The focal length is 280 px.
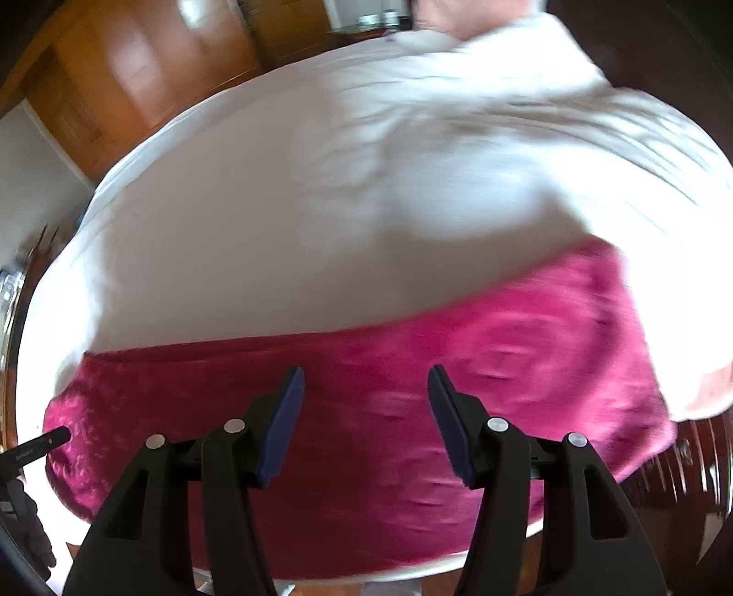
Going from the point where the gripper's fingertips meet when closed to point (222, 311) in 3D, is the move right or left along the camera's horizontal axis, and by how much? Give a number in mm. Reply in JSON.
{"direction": "left", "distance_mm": 144}

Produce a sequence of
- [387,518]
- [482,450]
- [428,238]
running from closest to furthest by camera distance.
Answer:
[482,450] → [387,518] → [428,238]

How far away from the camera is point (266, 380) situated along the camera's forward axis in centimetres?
24.0

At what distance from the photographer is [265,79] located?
92.4 centimetres

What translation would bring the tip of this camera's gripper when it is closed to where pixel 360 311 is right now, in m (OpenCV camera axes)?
(-0.003, -0.026, 0.121)

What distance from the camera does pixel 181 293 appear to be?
0.913 ft

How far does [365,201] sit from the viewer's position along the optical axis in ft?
0.936

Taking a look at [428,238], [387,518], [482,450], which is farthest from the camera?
[428,238]

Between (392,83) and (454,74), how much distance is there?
121 millimetres

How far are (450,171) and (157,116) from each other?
2707mm

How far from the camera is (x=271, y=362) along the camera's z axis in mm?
246

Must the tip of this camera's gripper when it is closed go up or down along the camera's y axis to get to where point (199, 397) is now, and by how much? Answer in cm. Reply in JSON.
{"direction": "down", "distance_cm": 6.5}

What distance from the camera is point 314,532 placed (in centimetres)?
19.2

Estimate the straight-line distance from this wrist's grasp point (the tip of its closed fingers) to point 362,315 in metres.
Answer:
0.123

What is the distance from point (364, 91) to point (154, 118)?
2526 mm

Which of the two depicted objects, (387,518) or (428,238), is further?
(428,238)

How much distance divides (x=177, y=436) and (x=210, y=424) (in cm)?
5.8

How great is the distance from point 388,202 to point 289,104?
0.288 meters

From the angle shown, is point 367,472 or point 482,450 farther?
point 367,472

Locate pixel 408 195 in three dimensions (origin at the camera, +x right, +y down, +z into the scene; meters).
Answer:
(0.048, -0.111, 0.280)

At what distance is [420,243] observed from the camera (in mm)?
258

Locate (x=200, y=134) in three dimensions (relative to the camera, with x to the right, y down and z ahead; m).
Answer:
(-0.306, -0.313, 0.400)

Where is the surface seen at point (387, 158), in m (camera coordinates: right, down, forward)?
(0.029, -0.168, 0.305)

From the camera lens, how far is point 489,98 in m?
0.333

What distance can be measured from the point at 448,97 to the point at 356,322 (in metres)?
0.369

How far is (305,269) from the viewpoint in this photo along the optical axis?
0.865ft
